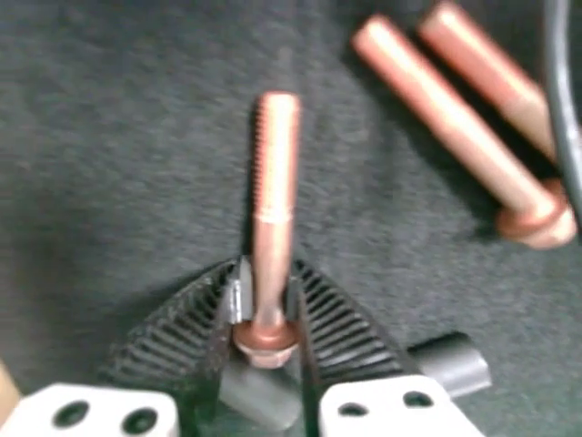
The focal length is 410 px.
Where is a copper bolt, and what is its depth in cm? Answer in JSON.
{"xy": [536, 218], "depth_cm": 11.7}
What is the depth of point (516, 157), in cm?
12.2
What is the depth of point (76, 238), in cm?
11.8
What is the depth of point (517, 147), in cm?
12.1
